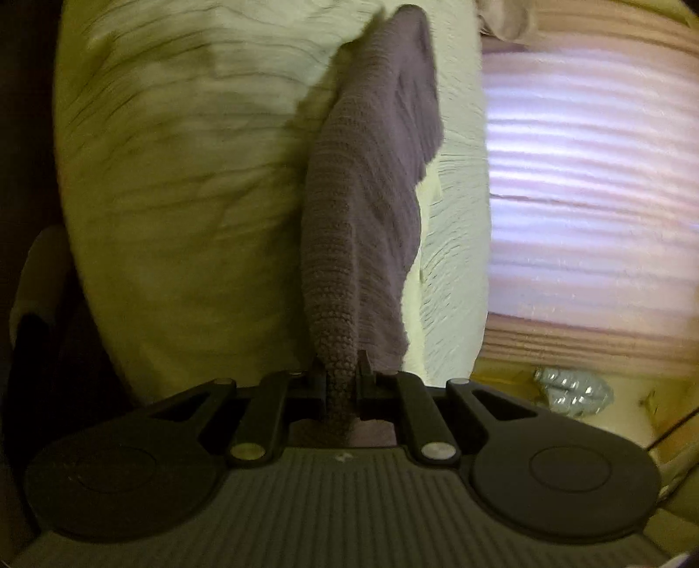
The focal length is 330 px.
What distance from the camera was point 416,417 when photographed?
0.233 feet

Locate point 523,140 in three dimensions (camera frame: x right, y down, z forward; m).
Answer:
(0.916, -0.712, 1.379)

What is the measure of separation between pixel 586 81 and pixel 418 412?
1932 mm

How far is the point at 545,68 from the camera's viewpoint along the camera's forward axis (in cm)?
115.8

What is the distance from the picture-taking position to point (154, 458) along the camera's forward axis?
0.051m

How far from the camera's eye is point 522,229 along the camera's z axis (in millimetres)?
1603

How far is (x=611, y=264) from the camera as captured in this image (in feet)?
4.717

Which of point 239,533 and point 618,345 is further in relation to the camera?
point 618,345

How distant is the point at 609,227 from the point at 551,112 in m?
0.721

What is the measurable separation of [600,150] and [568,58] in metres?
0.520

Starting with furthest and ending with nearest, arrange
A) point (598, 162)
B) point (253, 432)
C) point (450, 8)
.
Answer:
point (598, 162) → point (450, 8) → point (253, 432)

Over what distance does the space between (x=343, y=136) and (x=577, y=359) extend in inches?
92.32

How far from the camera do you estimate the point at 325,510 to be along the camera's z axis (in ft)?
0.146

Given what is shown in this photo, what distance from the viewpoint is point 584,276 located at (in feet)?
5.085

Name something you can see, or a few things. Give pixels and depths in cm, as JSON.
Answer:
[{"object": "pink-lit curtain", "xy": [590, 197], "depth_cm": 135.9}, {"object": "silvery packet", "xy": [572, 389], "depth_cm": 173.5}]

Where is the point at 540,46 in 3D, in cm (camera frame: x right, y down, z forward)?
(102.6, -121.6, 113.9)

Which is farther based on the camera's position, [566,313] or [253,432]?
[566,313]

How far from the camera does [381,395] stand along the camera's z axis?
9.2 cm
